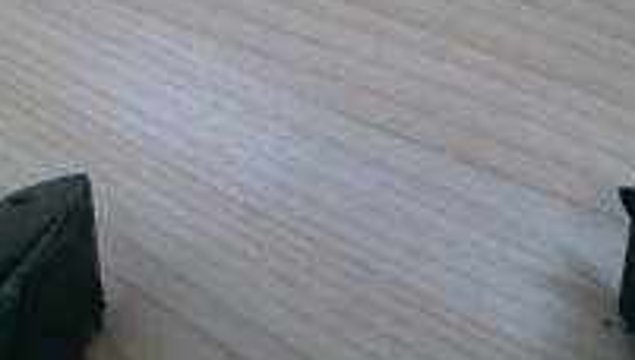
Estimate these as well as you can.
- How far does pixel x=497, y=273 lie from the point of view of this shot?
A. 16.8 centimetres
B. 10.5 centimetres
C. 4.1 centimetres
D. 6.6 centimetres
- B
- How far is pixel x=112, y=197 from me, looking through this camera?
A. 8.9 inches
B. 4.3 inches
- B
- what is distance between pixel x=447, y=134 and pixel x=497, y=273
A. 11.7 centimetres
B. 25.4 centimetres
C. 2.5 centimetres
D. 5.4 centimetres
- C
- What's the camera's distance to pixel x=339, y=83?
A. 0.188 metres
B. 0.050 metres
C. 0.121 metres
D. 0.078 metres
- C
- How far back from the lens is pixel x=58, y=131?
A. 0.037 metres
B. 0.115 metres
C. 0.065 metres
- B
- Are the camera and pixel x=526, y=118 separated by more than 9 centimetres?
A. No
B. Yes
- B
